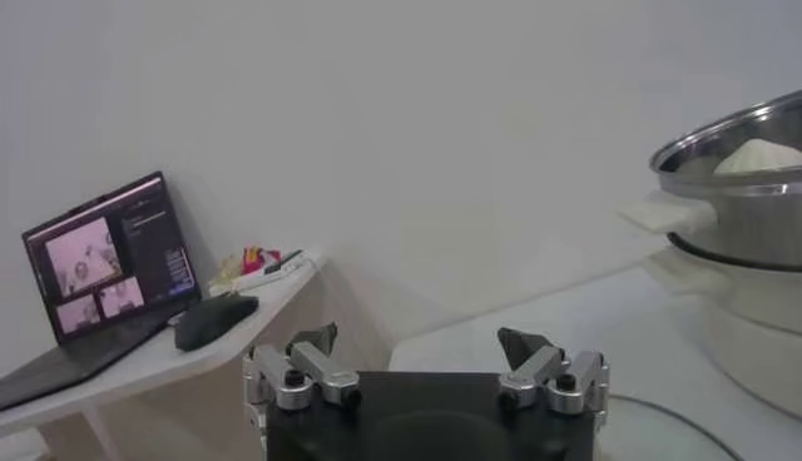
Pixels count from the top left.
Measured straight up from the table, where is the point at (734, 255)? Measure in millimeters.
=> 154 millimetres
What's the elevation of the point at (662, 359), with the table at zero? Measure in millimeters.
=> 0 millimetres
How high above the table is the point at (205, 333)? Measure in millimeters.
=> 221 millimetres
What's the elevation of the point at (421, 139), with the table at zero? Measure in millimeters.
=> 320 millimetres
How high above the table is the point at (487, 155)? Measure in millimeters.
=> 256 millimetres
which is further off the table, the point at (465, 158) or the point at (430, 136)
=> the point at (430, 136)
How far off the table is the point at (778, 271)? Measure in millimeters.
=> 148 millimetres
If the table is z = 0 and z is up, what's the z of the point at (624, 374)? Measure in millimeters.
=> 0 millimetres
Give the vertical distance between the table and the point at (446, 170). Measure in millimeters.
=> 257 millimetres
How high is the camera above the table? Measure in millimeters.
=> 340 millimetres
